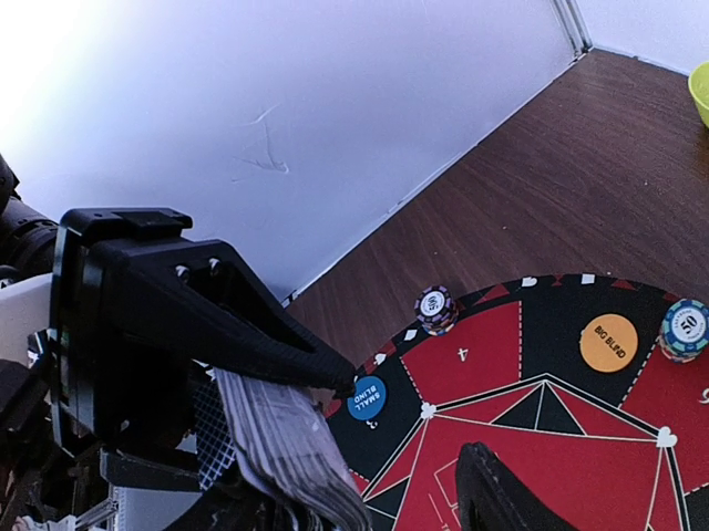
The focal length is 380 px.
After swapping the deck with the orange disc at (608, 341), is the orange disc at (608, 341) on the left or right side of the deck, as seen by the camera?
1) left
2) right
1
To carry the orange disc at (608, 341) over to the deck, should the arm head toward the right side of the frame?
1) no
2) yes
1
